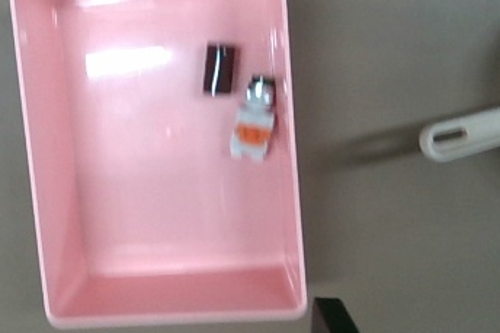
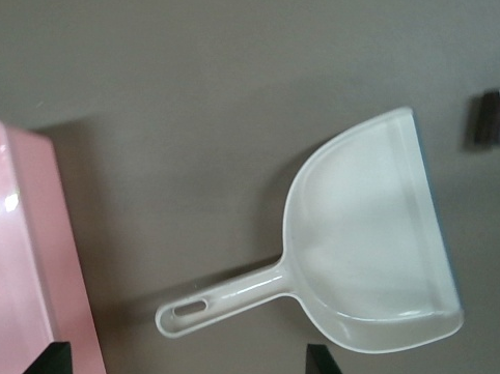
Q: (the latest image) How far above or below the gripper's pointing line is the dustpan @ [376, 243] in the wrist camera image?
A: 11 mm up.
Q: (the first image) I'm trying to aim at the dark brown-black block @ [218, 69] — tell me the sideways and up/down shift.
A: 47 mm right and 76 mm up.
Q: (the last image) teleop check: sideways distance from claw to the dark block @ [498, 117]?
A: 291 mm right.
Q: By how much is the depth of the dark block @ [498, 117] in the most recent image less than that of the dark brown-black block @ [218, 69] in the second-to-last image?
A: 176 mm.
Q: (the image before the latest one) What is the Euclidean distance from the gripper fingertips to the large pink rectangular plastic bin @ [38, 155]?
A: 396 mm.
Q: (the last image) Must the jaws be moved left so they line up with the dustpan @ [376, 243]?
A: No.
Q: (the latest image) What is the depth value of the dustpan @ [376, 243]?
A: 420 mm.
